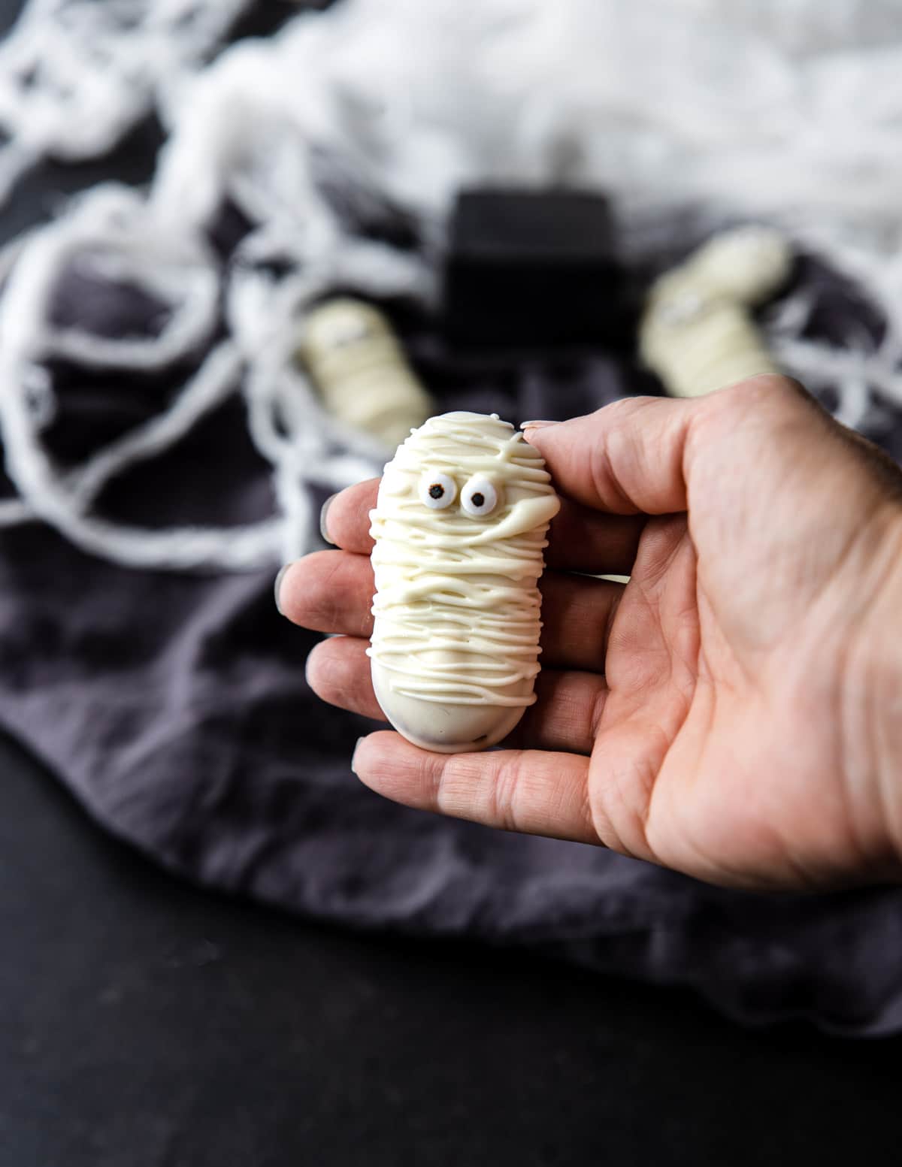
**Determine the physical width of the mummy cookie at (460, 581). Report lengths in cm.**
It's about 3.5 cm across.

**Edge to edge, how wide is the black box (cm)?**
That'd be about 5.5 cm.

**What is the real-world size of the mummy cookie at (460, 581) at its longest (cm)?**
About 7.3 cm, I think.

